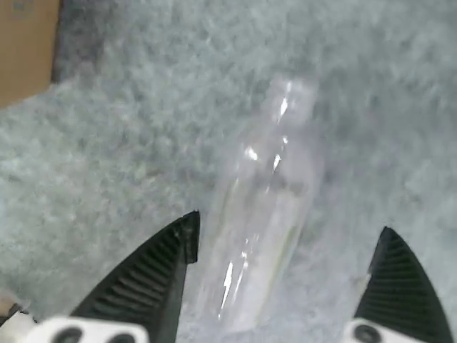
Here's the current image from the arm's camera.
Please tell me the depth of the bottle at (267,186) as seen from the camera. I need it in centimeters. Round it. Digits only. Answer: 16
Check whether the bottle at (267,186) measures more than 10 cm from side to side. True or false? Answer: False.
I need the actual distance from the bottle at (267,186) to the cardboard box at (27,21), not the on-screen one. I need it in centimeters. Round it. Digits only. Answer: 12
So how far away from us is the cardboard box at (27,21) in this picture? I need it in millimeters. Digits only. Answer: 115
